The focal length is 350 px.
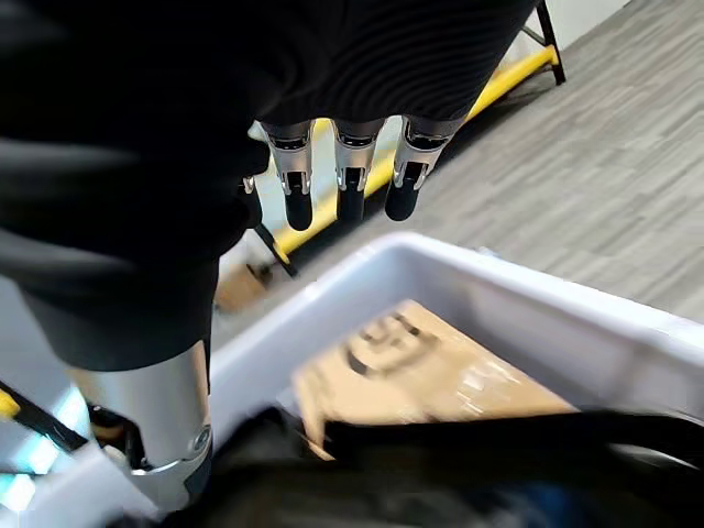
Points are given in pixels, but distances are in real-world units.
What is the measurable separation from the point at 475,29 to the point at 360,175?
9.9cm

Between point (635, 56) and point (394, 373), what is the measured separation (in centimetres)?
212.7

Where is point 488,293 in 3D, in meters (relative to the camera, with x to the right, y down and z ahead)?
(0.097, 0.008, 0.221)

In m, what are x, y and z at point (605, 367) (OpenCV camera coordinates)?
(0.127, 0.041, 0.164)

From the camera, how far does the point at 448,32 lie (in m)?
0.062

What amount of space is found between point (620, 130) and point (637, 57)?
65.6 centimetres

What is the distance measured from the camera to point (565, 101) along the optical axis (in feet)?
5.219

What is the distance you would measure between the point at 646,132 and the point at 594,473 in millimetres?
1468

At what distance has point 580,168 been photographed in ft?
3.874

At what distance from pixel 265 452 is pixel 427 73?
0.702ft

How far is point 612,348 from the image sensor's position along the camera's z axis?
154 mm

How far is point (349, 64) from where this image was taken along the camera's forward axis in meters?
0.068

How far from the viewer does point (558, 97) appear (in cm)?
165.6

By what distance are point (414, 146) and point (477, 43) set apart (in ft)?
0.219

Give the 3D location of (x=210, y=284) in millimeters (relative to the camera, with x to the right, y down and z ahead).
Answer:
(-24, 1, 67)

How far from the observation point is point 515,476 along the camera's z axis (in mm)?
151

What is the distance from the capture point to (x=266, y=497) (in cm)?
18.5

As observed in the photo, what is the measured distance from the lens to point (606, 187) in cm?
104.8

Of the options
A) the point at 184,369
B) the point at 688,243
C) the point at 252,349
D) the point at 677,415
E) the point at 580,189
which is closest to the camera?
the point at 184,369

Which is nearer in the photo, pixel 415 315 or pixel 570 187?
pixel 415 315

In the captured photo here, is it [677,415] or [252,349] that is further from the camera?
[252,349]

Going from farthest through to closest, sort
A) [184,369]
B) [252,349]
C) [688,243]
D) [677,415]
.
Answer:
1. [688,243]
2. [252,349]
3. [677,415]
4. [184,369]

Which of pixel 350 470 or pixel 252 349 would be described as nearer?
pixel 350 470
